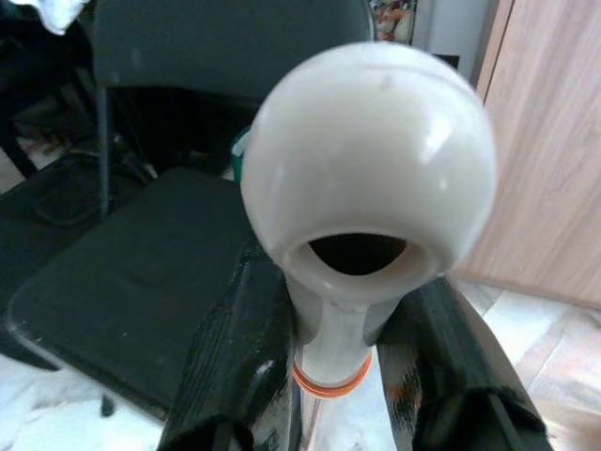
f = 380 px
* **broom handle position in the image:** (366,188)
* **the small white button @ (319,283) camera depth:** Not visible
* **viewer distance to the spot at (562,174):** 0.62 meters
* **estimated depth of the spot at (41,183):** 1.03 meters
